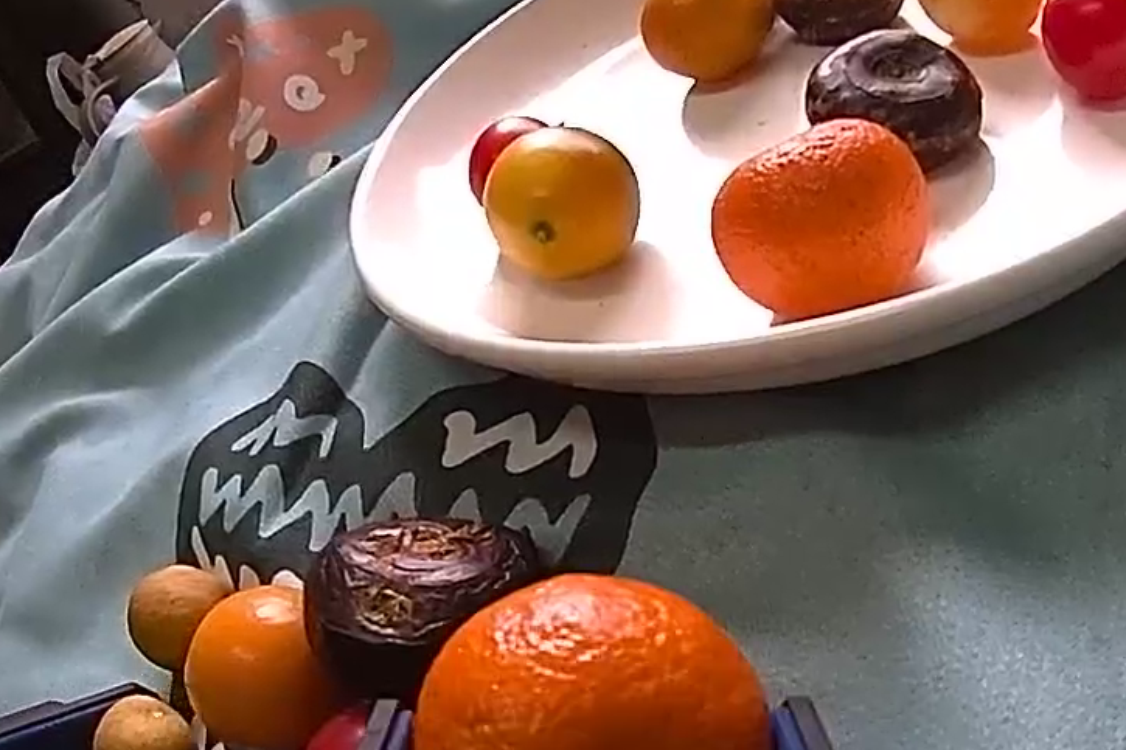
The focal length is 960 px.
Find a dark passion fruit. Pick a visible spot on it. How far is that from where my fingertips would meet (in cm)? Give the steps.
Where the fingertips would meet: pixel (609, 747), depth ~ 12.9 cm
Dark passion fruit: pixel (393, 587), depth ~ 16.4 cm
Forward = object depth - fingertip depth = 16.4 - 12.9 = 3.5 cm
Right of the fingertips ~ -3.7 cm
Down from the fingertips ~ -1.8 cm
Total distance = sqrt(forward**2 + right**2 + down**2) = sqrt(3.5**2 + (-3.7)**2 + (-1.8)**2) = 5.4 cm
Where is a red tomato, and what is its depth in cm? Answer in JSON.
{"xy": [1100, 41], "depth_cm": 18.6}
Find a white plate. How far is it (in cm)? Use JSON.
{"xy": [1075, 182], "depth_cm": 19.0}
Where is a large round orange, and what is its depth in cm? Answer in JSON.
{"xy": [592, 721], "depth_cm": 10.4}
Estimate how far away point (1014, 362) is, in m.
0.170
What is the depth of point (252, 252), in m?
0.328
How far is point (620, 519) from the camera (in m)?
0.188
